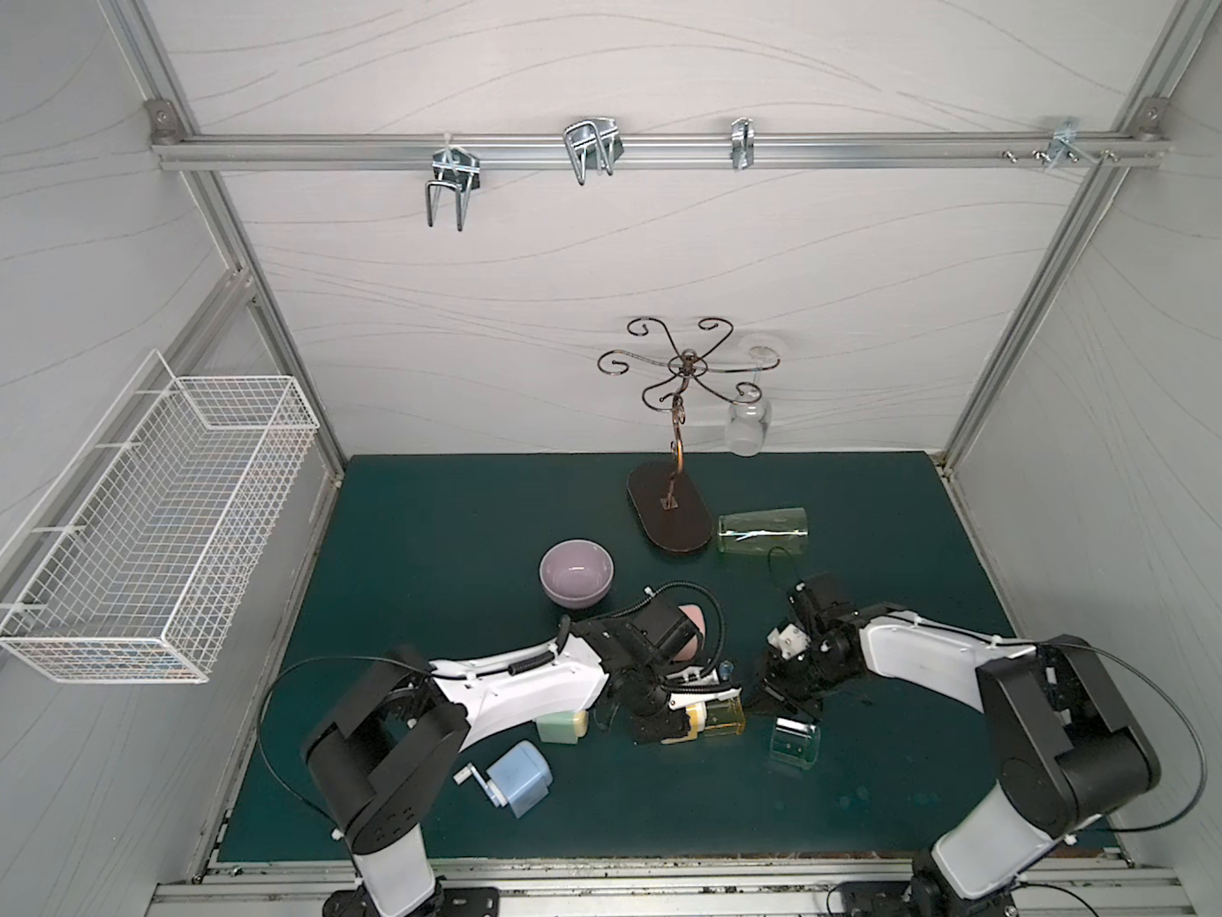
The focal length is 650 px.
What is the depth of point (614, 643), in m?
0.659
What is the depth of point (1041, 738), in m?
0.477
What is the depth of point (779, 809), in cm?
83.7
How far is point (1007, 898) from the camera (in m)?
0.765
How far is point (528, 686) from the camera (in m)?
0.540
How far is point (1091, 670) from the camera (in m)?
0.502
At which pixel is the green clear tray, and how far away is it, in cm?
(794, 741), 89.6 cm
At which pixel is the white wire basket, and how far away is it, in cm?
(140, 560), 69.7 cm
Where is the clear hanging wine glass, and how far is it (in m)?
(750, 420), 1.013 m
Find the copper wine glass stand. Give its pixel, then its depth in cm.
(667, 496), 113.5 cm
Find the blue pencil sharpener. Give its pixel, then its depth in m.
(519, 781), 0.781 m
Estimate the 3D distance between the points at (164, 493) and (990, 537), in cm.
128.2
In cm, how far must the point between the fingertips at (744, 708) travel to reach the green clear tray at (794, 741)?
7.9
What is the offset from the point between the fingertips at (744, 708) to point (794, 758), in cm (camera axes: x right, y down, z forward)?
6.1, 5.7, -3.3
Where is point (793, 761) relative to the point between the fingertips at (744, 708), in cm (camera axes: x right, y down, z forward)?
5.9, 6.2, -3.3
